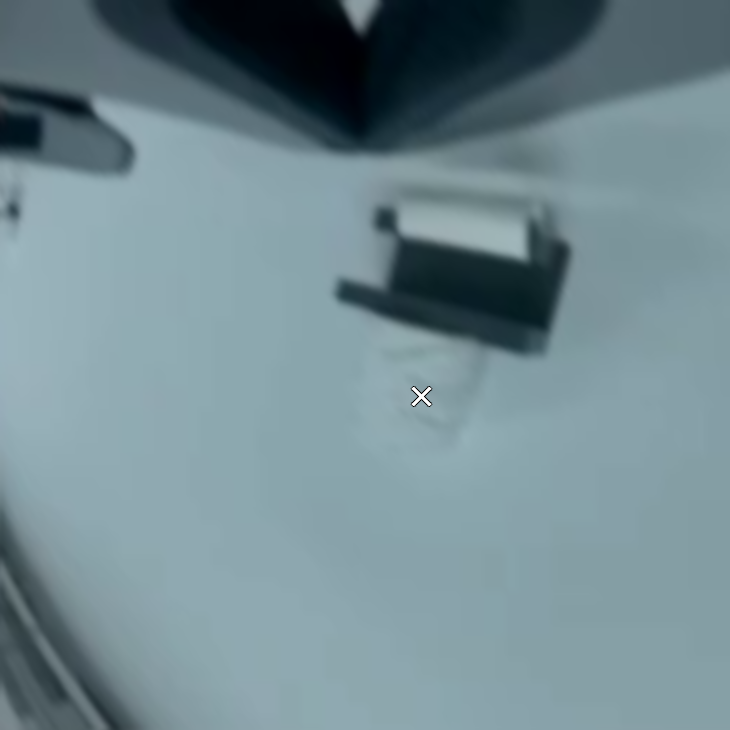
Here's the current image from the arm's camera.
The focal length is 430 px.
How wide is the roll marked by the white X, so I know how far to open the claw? approx. 92 mm
